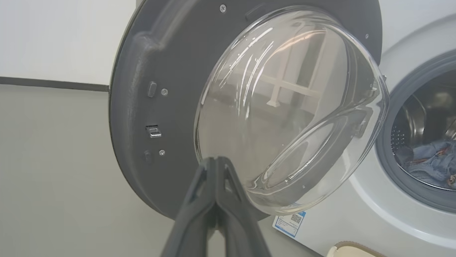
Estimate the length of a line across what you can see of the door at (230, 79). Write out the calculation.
Actual span ≈ 33.8 cm
Opposite edges: (110, 84), (380, 75)
Span in the image = √((380 - 110)² + (84 - 75)²) = 270 px
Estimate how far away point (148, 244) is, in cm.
60.1
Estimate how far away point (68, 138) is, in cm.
95.9
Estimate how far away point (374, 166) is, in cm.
52.7
